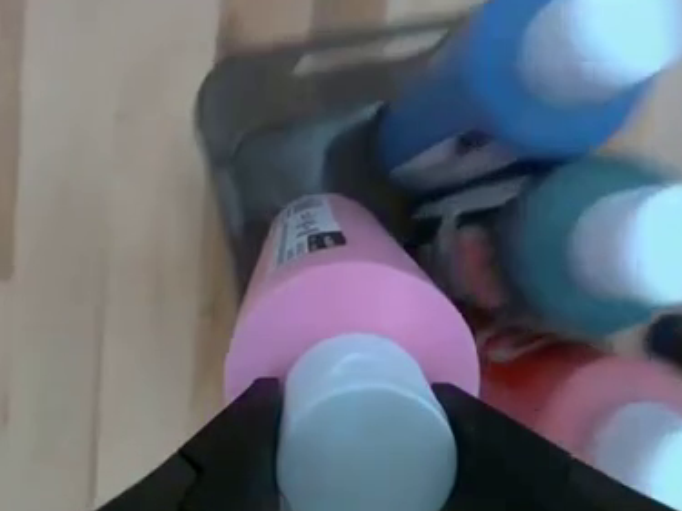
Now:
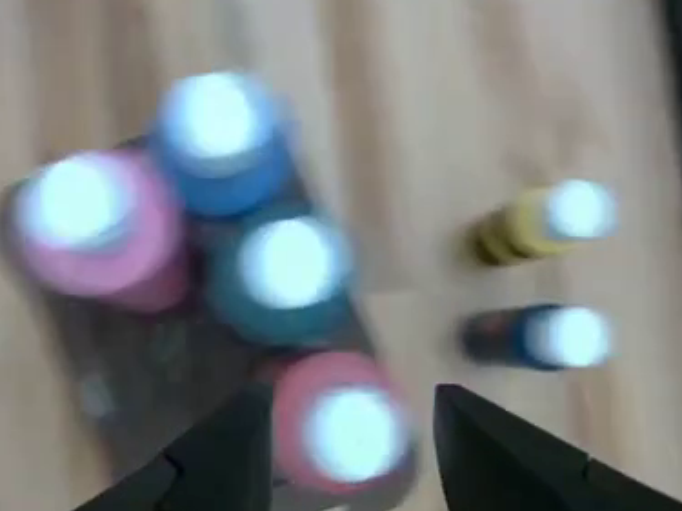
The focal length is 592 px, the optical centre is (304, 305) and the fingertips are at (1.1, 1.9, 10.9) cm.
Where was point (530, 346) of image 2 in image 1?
out of view
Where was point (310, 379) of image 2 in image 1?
[614, 387]
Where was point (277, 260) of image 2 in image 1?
[658, 245]
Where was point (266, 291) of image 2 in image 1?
[626, 280]
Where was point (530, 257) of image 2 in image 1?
out of view
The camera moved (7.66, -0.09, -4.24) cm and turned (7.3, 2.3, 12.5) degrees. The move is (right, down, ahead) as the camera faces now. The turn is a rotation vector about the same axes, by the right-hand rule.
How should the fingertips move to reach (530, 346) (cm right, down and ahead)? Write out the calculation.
Same point in image 1: out of view, so can't triangulate
Depth by eye ≈ 28.0 cm
Right of the camera = (x - centre x) * depth / focal length = (530 - 304) * 28.0 / 592 = 10.7 cm
Down from the camera = (y - centre y) * depth / focal length = (346 - 305) * 28.0 / 592 = 1.9 cm
From the fingertips = (right, down, depth) - fingertips = (10.7, 1.9, 28.0) - (1.1, 1.9, 10.9) = (9.6, 0.0, 17.1) cm
Would closing now pinch that exact spot? no
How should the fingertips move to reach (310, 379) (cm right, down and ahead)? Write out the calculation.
Same point in image 1: (614, 387)
Lens distortion: small
With the camera's turn undone = (614, 387) rotated by (-7.3, -2.3, -12.5) degrees = (608, 395)
Parallax in x = 608 - 310 = 298 px
Pixels from centre = 608 - 304 = 304 px
Depth = (focal length * move right - pixels from centre * move ahead) / parallax = (592 * 7.66 - 304 * (-4.24)) / 298 = (4534.72 - (-1288.96)) / 298 = 5823.68 / 298 = 19.5 cm
Right of the camera = (x - centre x) * depth / focal length = (310 - 304) * 19.5 / 592 = 0.2 cm
Down from the camera = (y - centre y) * depth / focal length = (379 - 305) * 19.5 / 592 = 2.4 cm
From the fingertips = (right, down, depth) - fingertips = (0.2, 2.4, 19.5) - (1.1, 1.9, 10.9) = (-0.9, 0.5, 8.6) cm
Would closing now pinch that exact spot? no
